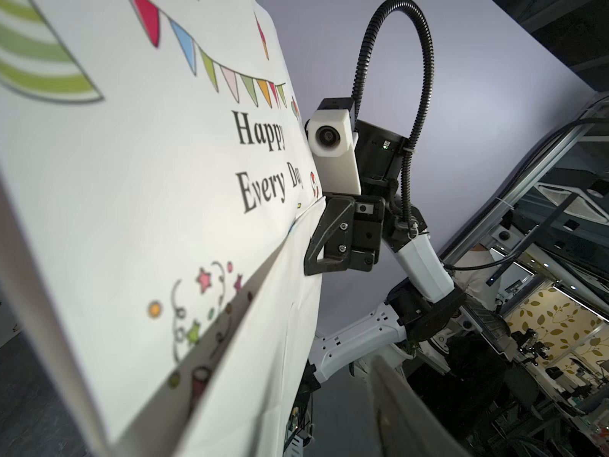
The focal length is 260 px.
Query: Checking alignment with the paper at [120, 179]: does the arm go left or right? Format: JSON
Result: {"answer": "left"}
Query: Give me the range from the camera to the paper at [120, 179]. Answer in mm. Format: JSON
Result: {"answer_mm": 49}
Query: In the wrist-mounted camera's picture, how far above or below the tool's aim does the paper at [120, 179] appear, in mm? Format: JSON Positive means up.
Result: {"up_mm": 73}
